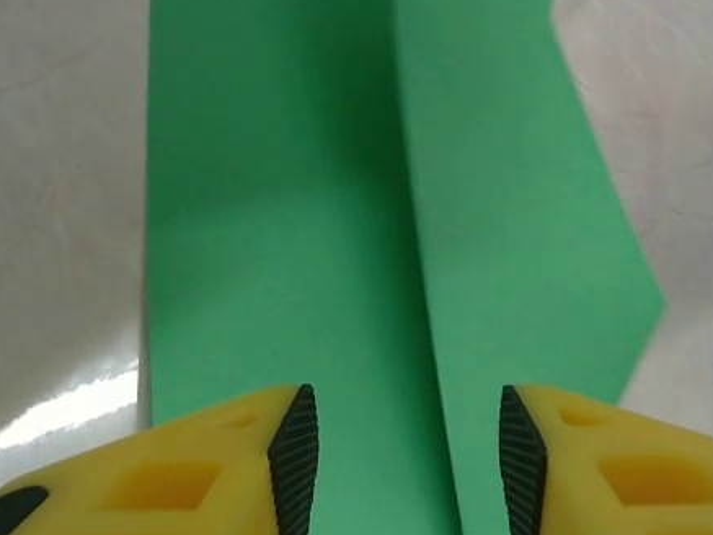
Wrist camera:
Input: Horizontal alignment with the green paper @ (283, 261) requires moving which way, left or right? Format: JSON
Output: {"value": "left"}
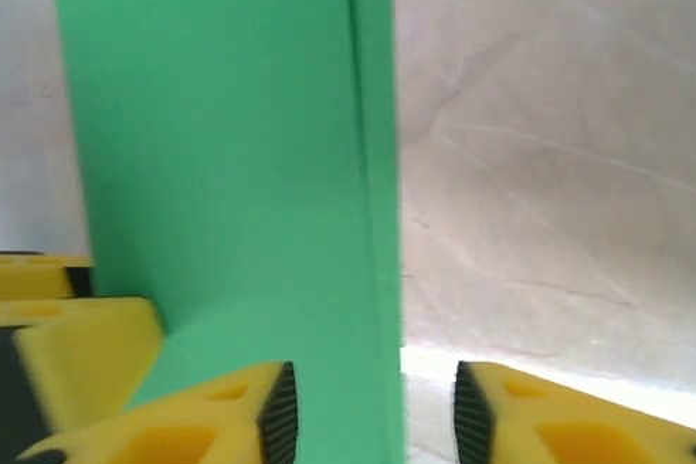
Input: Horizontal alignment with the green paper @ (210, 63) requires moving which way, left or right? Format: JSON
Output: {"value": "left"}
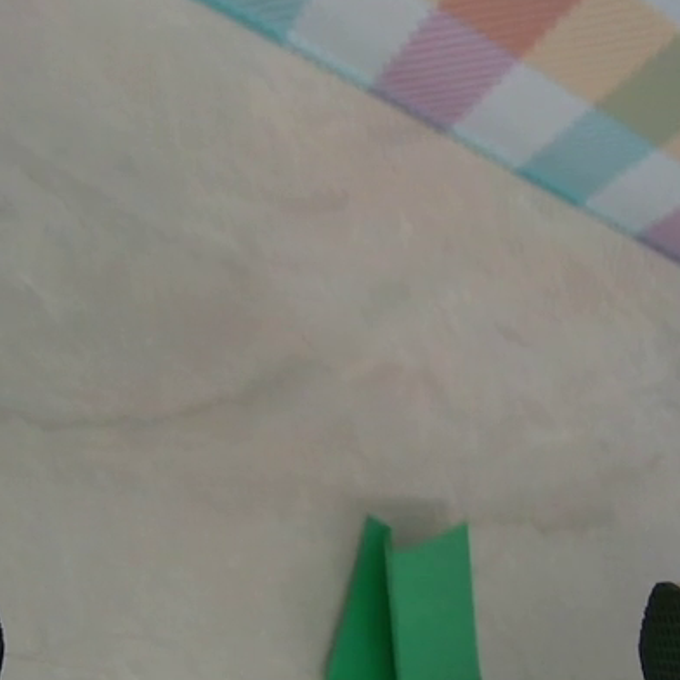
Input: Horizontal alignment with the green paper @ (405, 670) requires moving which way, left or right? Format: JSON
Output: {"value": "right"}
